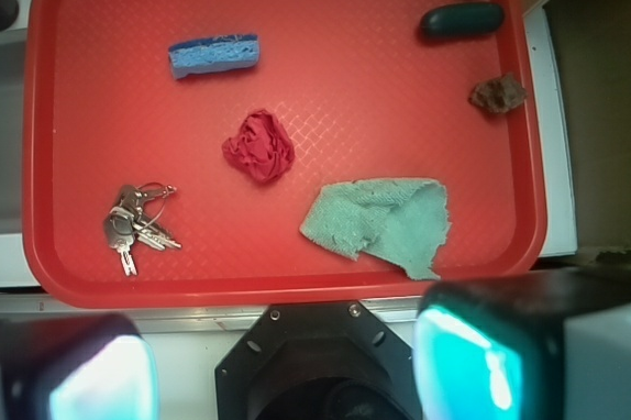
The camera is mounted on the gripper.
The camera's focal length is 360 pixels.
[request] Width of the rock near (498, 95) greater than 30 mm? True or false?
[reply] True
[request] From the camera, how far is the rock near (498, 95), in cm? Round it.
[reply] 28
